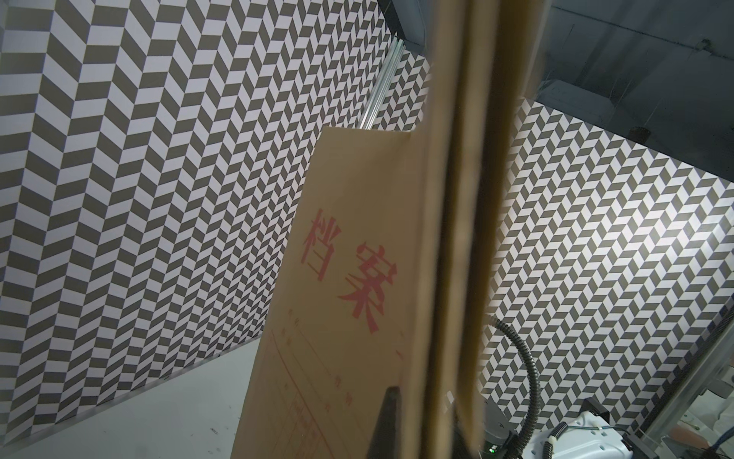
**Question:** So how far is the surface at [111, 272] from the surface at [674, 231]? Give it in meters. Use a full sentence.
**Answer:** In the real scene, the surface at [111, 272] and the surface at [674, 231] are separated by 1.093 m, point to point.

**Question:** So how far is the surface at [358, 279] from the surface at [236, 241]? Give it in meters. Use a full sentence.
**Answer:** In the real scene, the surface at [358, 279] and the surface at [236, 241] are separated by 0.581 m, point to point.

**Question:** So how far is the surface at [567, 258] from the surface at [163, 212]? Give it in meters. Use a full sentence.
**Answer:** In the real scene, the surface at [567, 258] and the surface at [163, 212] are separated by 0.840 m, point to point.

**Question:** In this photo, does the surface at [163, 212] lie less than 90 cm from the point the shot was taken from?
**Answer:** Yes

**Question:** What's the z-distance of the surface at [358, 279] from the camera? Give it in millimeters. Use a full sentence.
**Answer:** The distance between the lens and the surface at [358, 279] is 116 mm.

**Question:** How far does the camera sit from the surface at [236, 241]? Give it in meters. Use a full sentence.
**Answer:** Measured from the camera, the surface at [236, 241] is 0.588 m away.

